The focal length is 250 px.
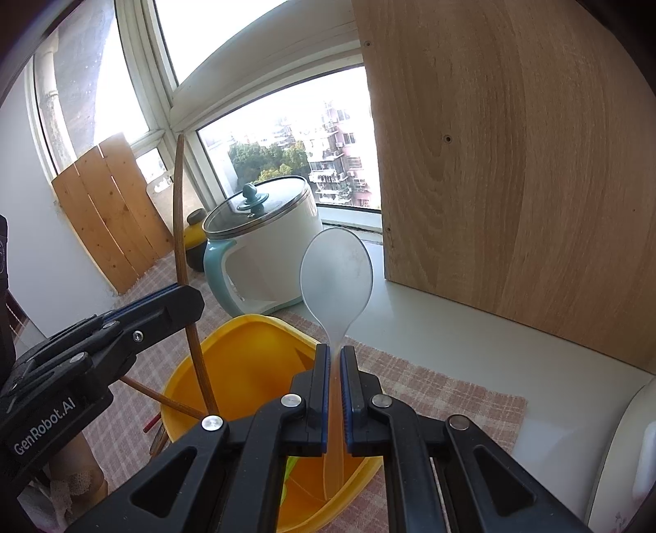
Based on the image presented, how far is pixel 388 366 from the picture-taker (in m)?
0.270

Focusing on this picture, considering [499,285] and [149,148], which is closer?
[499,285]

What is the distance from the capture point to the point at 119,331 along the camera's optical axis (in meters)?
0.074

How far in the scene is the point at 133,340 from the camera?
7.8 cm

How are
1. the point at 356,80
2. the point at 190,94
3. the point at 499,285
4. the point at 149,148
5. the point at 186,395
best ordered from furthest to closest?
the point at 149,148 → the point at 190,94 → the point at 356,80 → the point at 499,285 → the point at 186,395

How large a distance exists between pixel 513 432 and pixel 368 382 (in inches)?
8.22

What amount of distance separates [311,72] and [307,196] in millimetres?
233

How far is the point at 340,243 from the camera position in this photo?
0.408ft

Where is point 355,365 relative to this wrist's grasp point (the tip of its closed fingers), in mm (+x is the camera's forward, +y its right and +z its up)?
(-27, 9, 3)

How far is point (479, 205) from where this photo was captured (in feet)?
0.740

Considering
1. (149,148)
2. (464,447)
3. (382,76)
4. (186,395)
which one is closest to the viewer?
(464,447)

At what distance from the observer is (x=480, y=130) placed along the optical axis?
179 millimetres

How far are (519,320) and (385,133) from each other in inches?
11.16

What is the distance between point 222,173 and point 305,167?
1.217 ft

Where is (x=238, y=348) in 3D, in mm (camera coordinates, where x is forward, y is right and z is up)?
(187, -74, -50)

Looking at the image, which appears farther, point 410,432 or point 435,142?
point 435,142

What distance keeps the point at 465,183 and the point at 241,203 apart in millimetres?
303

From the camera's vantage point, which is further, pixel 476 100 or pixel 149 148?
pixel 149 148

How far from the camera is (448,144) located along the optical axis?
21.1cm

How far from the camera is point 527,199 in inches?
7.23

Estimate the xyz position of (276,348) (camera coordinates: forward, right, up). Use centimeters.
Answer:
(19.3, -4.2, -5.0)

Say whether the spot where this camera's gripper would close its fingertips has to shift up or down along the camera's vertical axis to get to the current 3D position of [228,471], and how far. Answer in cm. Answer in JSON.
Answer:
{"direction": "down", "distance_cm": 2.0}

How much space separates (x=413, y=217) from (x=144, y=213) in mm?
753

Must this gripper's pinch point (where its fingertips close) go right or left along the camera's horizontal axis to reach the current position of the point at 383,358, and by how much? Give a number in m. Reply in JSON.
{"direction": "right", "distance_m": 0.060}

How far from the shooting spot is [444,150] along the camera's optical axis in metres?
0.217

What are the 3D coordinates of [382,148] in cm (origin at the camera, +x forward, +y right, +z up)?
(26.1, 6.1, 16.1)

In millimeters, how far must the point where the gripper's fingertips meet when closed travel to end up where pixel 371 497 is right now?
169
